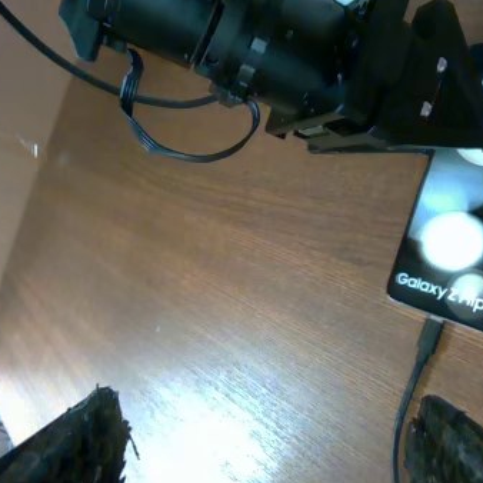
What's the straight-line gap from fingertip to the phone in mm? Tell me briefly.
The gap between the jaw tips and the phone is about 212 millimetres.
